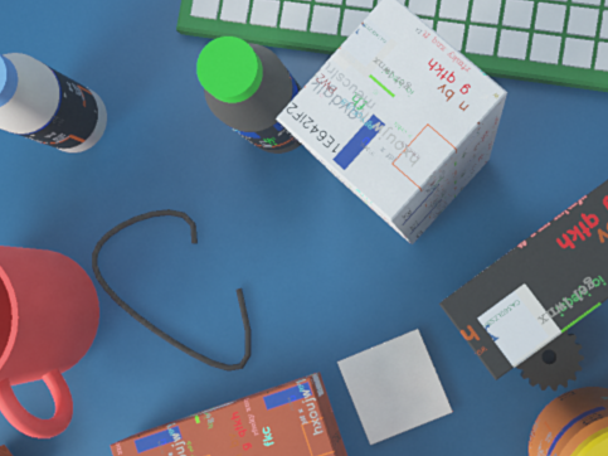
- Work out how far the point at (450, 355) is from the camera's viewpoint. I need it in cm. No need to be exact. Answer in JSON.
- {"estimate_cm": 56}
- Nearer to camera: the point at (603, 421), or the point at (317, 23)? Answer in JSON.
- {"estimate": "point at (603, 421)"}
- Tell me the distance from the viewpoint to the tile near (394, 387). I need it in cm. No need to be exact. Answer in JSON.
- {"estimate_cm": 56}
